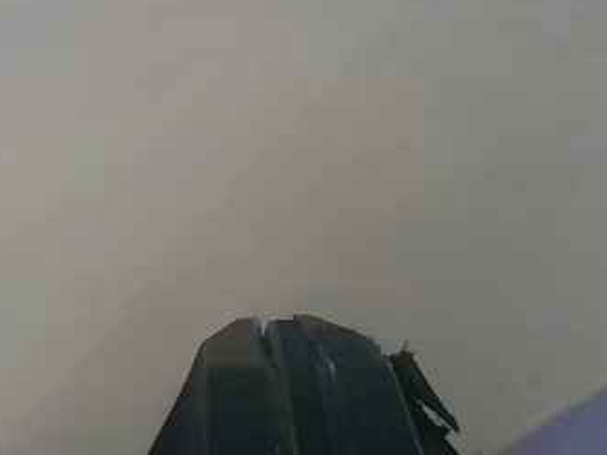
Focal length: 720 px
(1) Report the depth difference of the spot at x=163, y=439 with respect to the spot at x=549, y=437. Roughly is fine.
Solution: -5 centimeters
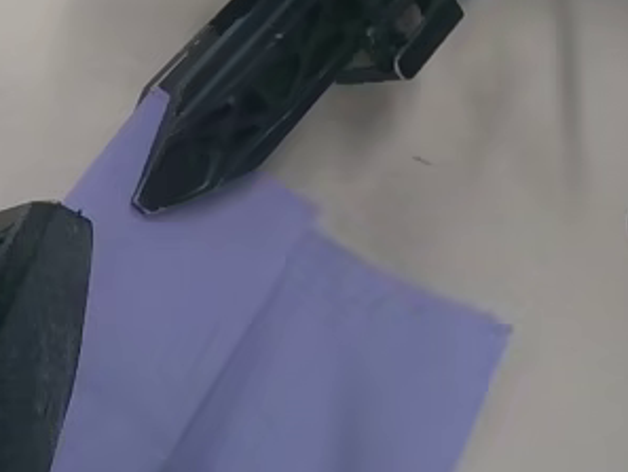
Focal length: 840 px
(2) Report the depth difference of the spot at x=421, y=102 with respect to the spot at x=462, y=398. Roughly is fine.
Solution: 5 centimeters
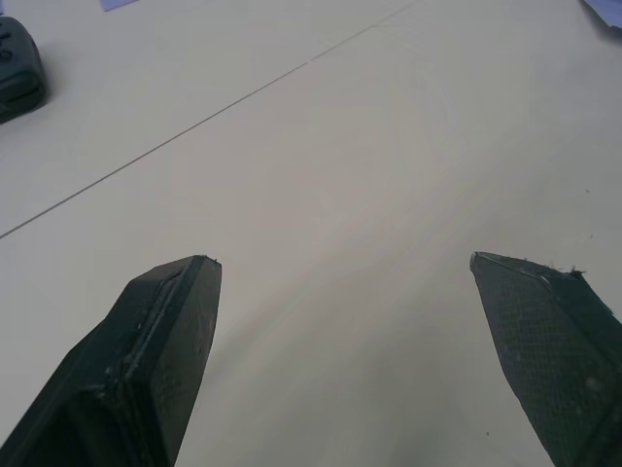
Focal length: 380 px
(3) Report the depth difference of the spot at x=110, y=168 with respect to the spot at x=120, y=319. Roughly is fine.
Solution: 18 centimeters
